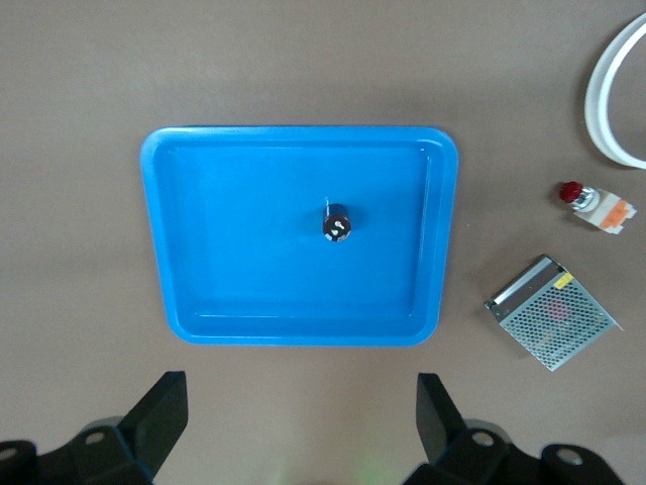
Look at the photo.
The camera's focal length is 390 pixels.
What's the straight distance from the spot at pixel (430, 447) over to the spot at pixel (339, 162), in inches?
Close to 13.6 inches.
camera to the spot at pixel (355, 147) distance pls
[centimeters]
The depth is 42.5 centimeters.
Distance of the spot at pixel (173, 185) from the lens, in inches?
The spot at pixel (173, 185) sits about 17.3 inches away.
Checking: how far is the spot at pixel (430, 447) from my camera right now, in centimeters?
About 13.0 centimeters.
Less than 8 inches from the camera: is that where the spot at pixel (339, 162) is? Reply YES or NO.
NO
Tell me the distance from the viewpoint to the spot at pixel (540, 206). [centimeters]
Close to 45.7 centimeters.
